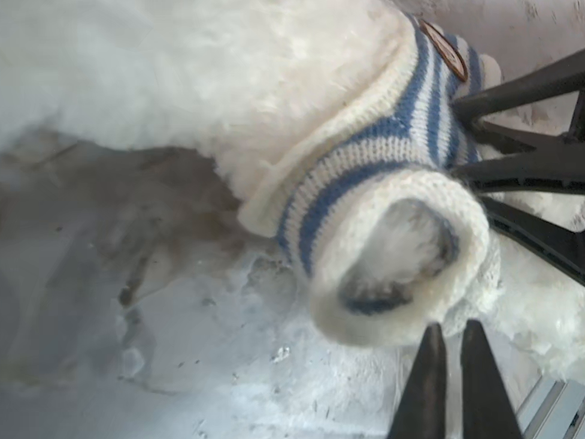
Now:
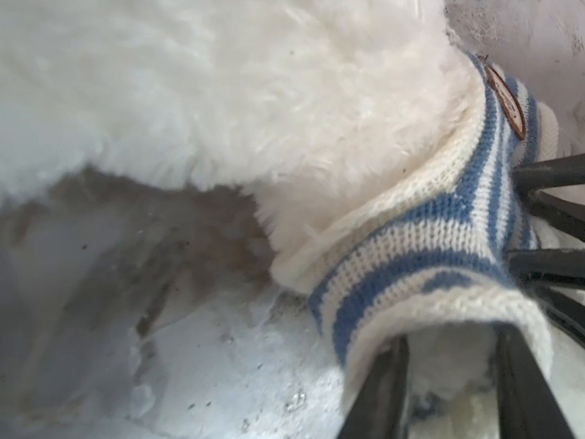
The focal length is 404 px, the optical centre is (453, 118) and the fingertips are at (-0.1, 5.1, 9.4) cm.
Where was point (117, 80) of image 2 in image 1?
[61, 36]
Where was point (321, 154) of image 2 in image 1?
[265, 99]
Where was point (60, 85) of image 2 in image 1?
[10, 46]
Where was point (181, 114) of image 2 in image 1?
[125, 64]
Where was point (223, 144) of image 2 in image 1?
[170, 92]
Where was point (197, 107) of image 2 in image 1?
[139, 56]
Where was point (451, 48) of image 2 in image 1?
out of view
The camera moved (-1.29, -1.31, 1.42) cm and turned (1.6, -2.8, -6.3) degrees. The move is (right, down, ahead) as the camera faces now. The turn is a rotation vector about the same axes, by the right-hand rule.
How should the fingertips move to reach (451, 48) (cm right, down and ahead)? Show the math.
In image 1: out of view, so can't triangulate
Depth ≈ 14.1 cm
Right of the camera = (x − centre x) × depth / focal length = (451 − 453) × 14.1 / 404 = -0.1 cm
Down from the camera = (y − centre y) × depth / focal length = (48 − 118) × 14.1 / 404 = -2.4 cm
Offset = (right, down, depth) − fingertips = (-0.1, -2.4, 14.1) − (-0.1, 5.1, 9.4) = (0.0, -7.5, 4.7) cm
Between the fingers? no
